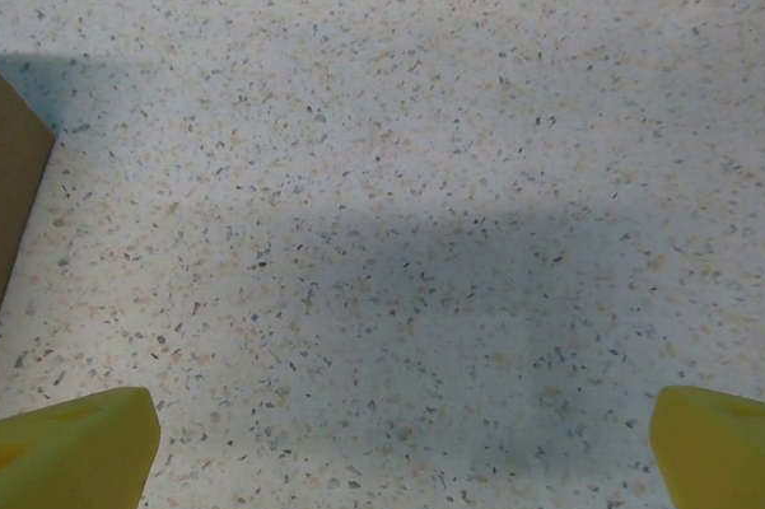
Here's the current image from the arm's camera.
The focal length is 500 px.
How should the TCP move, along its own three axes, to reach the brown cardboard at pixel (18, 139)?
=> 14.3 cm left, 2.0 cm up, 11.1 cm forward
